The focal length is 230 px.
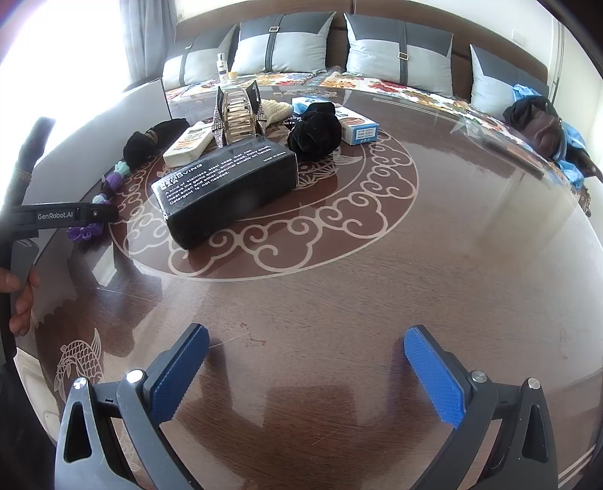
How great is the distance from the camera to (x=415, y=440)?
0.078 m

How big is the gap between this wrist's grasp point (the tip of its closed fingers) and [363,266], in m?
0.048

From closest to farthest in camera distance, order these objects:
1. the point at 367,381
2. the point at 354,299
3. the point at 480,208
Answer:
the point at 367,381 < the point at 354,299 < the point at 480,208

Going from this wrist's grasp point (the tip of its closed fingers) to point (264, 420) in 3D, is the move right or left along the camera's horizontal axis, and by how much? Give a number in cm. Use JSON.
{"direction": "left", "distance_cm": 2.0}

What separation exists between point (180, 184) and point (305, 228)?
9.5 cm

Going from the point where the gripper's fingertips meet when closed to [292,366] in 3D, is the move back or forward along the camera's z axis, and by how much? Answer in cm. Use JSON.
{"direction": "back", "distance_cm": 2.3}

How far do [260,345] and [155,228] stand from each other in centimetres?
13.6

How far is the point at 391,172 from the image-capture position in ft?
0.662

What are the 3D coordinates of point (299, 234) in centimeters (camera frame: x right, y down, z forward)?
(-0.4, -1.6, 15.6)

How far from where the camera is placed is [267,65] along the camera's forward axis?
2.930ft

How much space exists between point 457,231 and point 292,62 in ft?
4.005

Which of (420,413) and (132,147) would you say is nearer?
(420,413)

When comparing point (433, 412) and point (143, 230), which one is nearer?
point (433, 412)

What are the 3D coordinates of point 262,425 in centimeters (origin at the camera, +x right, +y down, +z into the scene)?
(-2.0, 7.9, 8.8)

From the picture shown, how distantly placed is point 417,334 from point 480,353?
5.7 centimetres

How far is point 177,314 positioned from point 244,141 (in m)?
0.142

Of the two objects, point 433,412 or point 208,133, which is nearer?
point 433,412

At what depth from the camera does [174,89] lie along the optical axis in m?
1.034

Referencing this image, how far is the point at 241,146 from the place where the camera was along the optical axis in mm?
167

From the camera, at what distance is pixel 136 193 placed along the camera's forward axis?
200 mm

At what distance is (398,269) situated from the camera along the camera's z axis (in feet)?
0.452

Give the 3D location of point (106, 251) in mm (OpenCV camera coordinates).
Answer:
(-180, -6, 153)

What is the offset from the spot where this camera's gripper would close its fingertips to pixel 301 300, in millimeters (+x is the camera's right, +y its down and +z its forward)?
(-3, -13, -2)

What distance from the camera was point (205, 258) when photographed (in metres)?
0.145

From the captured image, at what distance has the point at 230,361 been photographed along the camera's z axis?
10.7cm

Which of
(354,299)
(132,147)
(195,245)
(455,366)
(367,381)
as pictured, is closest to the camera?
(455,366)

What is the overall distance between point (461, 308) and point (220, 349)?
0.473 feet
